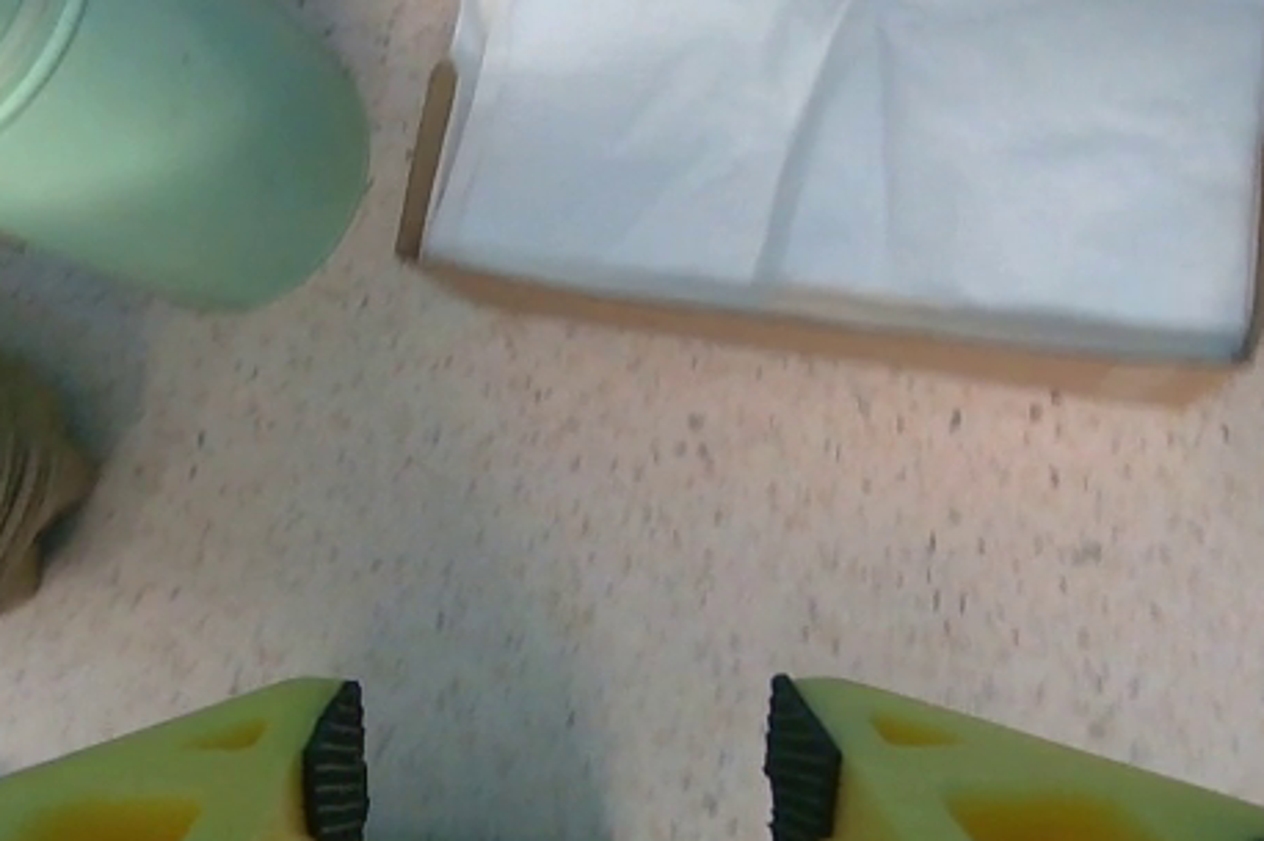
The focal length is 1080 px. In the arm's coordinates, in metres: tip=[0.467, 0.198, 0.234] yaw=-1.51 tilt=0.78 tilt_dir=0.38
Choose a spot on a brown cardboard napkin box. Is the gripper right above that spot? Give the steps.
Brown cardboard napkin box: pixel (1099, 376)
Where the gripper would land: (799, 662)
Gap right in the image ≈ 0.078 m
Gap up in the image ≈ 0.066 m
Image right, in the arm's axes = (cos(yaw), sin(yaw)) = (cos(-1.51), sin(-1.51)) = (0.061, -0.998)
Image up, in the arm's axes = (-sin(yaw), cos(yaw)) = (0.998, 0.061)
Move = gap right × image right + gap up × image up = 0.078 × (0.061, -0.998) + 0.066 × (0.998, 0.061) = (0.071, -0.074) m
Goal = tip + move = (0.467, 0.198) + (0.071, -0.074) = (0.538, 0.124) m
Length of the move = √(0.071² + (-0.074)²) = 0.103 m
Lined up (within 0.02 m)? 0.103 ≥ 0.02, so no
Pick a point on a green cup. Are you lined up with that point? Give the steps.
Green cup: pixel (131, 114)
Where the gripper would land: (799, 662)
Gap right in the image ≈ -0.148 m
Gap up in the image ≈ 0.136 m
Image right, in the arm's axes = (cos(yaw), sin(yaw)) = (cos(-1.51), sin(-1.51)) = (0.061, -0.998)
Image up, in the arm's axes = (-sin(yaw), cos(yaw)) = (0.998, 0.061)
Move = gap right × image right + gap up × image up = -0.148 × (0.061, -0.998) + 0.136 × (0.998, 0.061) = (0.127, 0.156) m
Goal = tip + move = (0.467, 0.198) + (0.127, 0.156) = (0.594, 0.354) m
Length of the move = √(0.127² + 0.156²) = 0.201 m
Lined up (within 0.02 m)? 0.201 ≥ 0.02, so no
